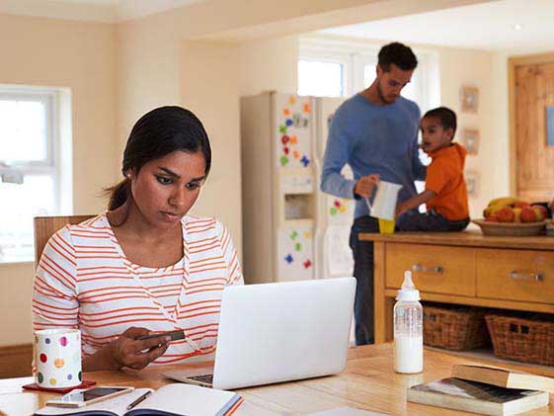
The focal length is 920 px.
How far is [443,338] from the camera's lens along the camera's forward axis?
3576 millimetres

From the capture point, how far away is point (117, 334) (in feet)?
7.11

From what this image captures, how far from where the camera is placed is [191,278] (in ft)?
7.36

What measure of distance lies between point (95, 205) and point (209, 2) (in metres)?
1.64

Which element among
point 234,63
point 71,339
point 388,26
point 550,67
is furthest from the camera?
point 550,67

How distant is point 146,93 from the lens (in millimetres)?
5999

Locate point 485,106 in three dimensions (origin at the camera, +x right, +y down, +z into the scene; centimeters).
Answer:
(200, -98, 880)

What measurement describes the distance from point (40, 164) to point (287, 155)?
5.38 ft

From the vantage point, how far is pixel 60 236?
221cm

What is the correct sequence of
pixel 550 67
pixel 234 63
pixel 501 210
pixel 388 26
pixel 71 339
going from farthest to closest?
pixel 550 67 > pixel 388 26 > pixel 234 63 > pixel 501 210 > pixel 71 339

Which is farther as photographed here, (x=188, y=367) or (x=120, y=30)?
(x=120, y=30)

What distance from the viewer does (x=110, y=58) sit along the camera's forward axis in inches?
247

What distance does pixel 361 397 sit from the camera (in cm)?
176

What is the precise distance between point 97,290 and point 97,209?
4114mm

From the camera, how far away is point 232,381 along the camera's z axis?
1.79 meters

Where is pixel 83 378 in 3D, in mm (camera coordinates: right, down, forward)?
(-400, 353, 1922)

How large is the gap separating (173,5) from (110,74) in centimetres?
84

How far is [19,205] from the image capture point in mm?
6093

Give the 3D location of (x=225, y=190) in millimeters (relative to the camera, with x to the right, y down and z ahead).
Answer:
(-329, -114, 5944)

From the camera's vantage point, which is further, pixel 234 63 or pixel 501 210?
pixel 234 63

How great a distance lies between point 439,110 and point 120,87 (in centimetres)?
287

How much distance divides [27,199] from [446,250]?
3.46 meters

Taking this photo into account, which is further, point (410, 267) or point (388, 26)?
point (388, 26)
